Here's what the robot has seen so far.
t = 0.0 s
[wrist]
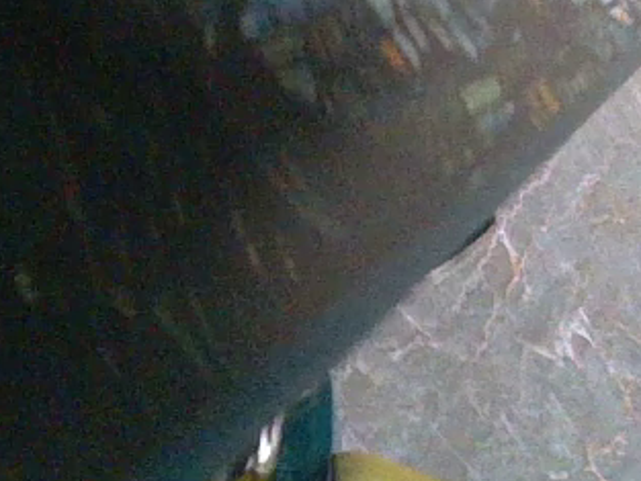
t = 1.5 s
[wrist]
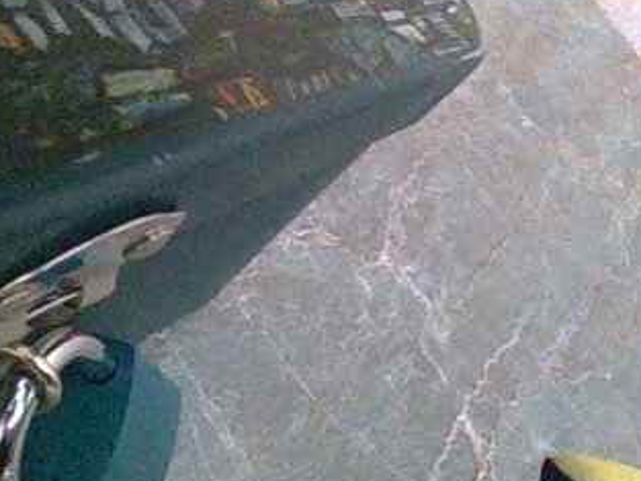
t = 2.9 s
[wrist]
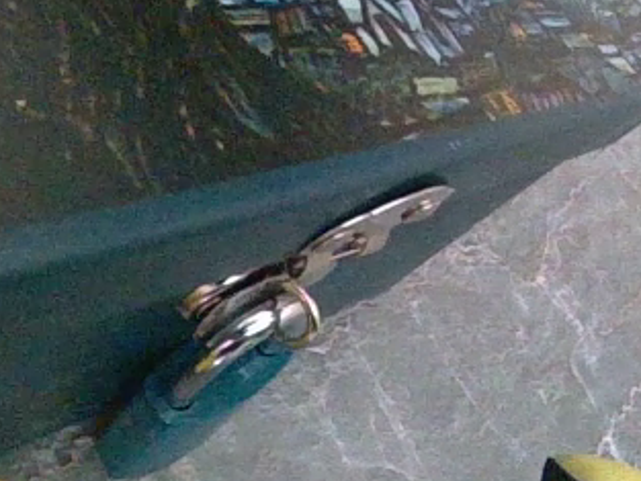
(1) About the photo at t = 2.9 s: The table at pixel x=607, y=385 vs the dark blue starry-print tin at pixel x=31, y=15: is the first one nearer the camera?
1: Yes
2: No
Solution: 2
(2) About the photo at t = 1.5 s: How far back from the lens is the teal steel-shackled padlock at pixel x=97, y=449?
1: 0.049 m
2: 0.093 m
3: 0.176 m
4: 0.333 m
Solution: 2
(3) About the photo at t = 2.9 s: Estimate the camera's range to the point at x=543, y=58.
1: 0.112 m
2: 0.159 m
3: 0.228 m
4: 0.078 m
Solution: 1
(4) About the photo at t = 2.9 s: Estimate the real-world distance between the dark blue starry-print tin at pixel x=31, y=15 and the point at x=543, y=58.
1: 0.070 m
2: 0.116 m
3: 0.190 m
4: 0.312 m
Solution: 1
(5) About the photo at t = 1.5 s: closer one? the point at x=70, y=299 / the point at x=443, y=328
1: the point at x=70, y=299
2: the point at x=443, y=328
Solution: 1
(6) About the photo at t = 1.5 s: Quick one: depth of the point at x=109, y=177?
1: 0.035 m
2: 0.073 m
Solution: 2
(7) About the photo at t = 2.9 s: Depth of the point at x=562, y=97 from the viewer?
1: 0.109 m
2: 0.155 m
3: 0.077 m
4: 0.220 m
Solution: 1
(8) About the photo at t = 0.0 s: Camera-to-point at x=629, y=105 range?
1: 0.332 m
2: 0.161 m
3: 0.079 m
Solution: 1
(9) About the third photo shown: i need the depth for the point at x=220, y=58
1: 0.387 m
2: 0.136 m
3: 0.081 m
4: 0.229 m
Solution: 3
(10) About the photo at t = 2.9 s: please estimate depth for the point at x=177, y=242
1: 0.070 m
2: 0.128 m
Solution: 1
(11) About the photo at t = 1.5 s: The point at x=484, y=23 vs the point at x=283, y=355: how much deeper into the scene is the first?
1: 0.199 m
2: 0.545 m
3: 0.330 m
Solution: 1
